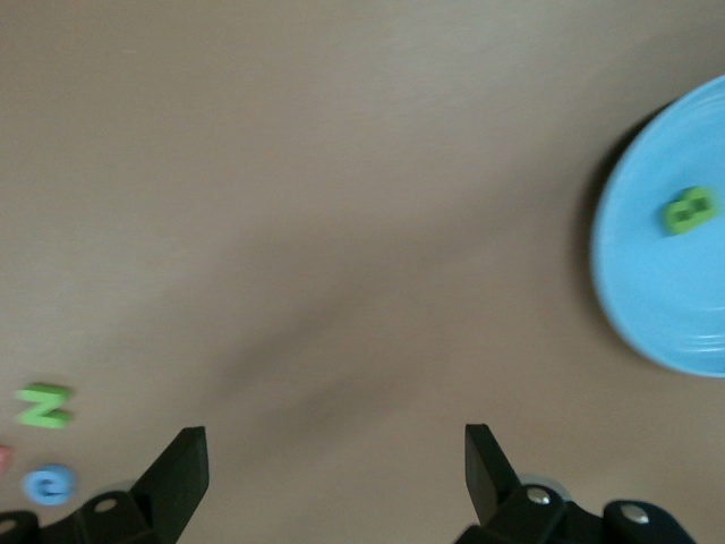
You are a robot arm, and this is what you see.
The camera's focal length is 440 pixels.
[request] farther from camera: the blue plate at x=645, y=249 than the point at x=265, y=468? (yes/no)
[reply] No
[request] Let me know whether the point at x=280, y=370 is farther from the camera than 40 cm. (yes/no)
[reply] No
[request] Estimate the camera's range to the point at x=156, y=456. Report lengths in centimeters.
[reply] 34.0 cm
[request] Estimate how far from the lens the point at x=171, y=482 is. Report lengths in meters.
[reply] 0.121 m
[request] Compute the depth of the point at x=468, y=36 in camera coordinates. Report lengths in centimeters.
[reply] 27.1 cm
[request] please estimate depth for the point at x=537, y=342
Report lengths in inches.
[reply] 12.4 in
